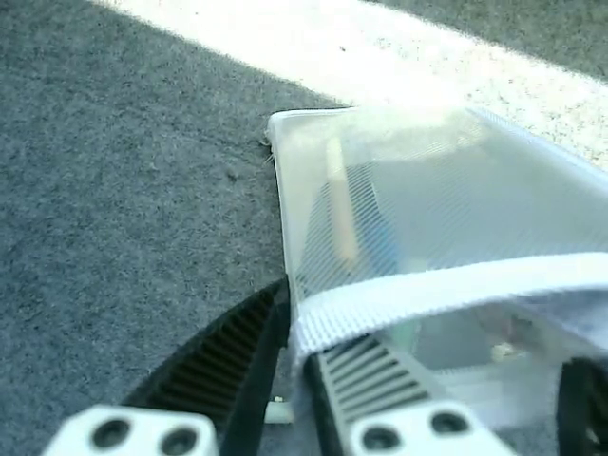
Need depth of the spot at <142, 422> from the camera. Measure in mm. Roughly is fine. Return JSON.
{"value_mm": 74}
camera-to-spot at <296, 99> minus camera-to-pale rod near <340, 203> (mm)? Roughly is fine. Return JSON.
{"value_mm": 50}
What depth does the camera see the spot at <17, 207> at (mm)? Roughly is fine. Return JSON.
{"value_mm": 282}
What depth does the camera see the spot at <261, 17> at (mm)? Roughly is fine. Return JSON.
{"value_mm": 296}
